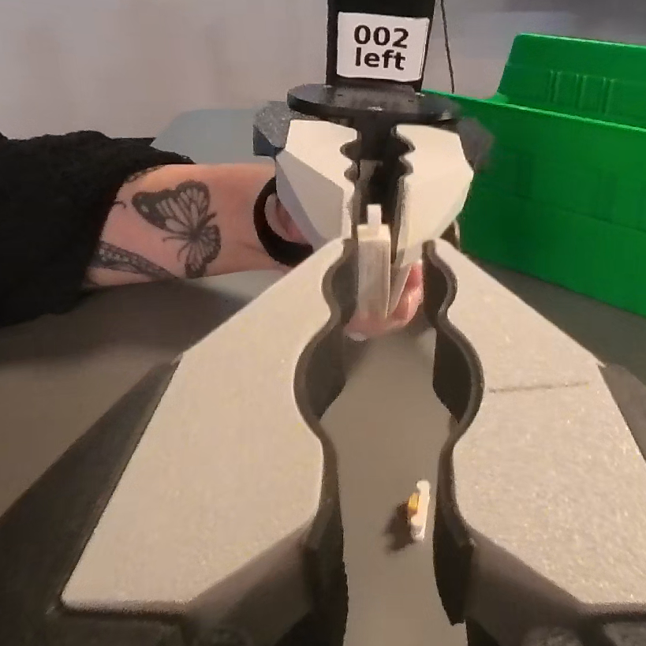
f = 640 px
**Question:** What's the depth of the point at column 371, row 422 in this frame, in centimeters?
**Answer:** 27.6 cm.

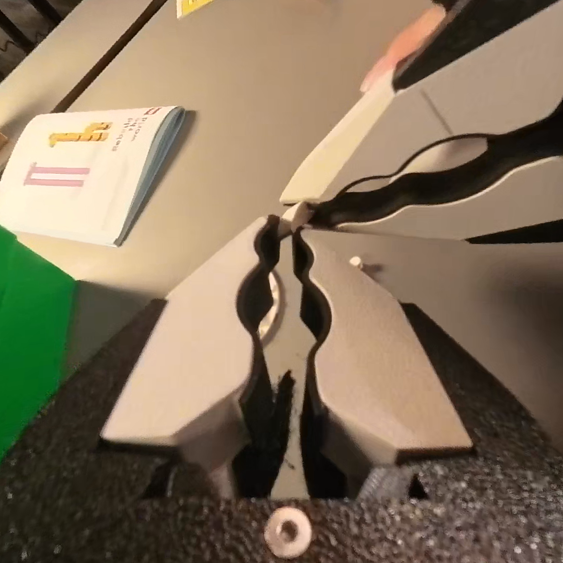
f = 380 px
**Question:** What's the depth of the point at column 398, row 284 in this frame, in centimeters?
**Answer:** 18.9 cm.

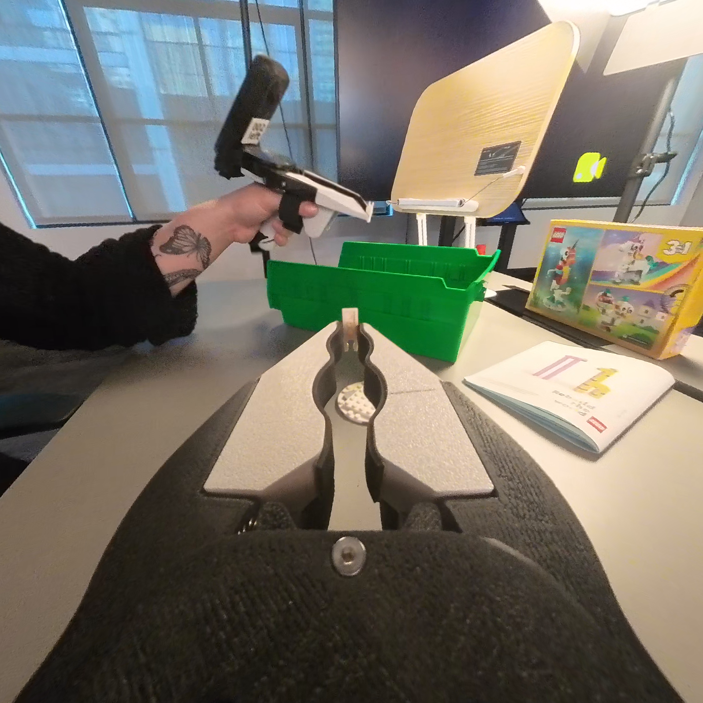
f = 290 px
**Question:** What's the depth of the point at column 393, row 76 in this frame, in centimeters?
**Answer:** 126.2 cm.

